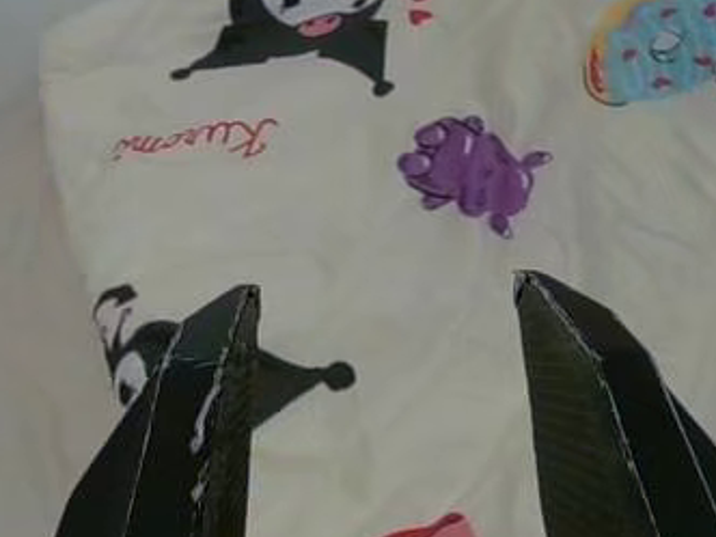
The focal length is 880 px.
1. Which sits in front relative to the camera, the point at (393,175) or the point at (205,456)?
point at (205,456)
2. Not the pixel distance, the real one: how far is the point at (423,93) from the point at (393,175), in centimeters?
9.1
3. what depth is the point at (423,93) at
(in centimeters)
68.1
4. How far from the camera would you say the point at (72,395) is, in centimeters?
61.2
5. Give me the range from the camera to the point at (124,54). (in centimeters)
79.5
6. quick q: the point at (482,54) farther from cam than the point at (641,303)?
yes
